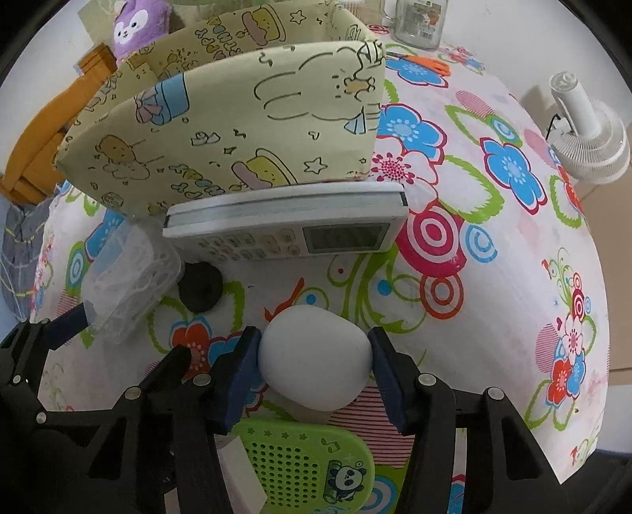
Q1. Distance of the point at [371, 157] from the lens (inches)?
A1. 5 in

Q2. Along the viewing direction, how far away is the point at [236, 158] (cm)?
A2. 12 cm

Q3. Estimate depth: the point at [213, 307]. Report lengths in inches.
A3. 5 in

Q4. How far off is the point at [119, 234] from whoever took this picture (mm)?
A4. 139 mm

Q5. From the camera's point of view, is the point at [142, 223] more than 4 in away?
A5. yes

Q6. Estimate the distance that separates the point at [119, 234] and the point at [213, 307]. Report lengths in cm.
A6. 10 cm

